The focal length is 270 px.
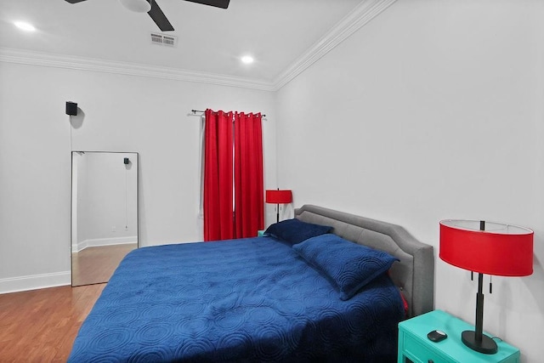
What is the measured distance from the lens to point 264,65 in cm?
353

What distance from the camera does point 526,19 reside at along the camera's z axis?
1311 millimetres

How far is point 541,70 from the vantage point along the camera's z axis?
1254 mm

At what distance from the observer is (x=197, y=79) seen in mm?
3828

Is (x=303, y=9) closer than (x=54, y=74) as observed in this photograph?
Yes

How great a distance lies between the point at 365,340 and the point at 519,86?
1.58 m

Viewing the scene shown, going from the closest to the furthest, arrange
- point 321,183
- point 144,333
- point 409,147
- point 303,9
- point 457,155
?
1. point 144,333
2. point 457,155
3. point 409,147
4. point 303,9
5. point 321,183

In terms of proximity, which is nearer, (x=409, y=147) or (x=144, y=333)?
(x=144, y=333)

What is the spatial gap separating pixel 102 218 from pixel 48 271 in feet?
2.77

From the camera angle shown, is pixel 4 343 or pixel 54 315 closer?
pixel 4 343

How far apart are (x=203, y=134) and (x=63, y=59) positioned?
6.09 ft

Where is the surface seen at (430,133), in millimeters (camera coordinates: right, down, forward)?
(1070, -321, 1799)

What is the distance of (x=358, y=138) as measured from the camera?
97.1 inches

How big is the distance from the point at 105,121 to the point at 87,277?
2.03 meters

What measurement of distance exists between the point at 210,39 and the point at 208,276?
7.92 feet

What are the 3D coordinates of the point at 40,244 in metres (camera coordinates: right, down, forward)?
(-2.85, 0.78, 3.29)

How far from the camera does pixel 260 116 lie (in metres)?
4.05

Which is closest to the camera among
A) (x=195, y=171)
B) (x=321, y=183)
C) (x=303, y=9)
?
(x=303, y=9)

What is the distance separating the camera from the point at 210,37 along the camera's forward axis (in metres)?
2.84

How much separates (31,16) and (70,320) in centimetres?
285

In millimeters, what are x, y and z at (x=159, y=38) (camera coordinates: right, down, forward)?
(-1212, -1537, 2869)

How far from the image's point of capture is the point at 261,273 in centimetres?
206

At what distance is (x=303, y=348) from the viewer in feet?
4.52
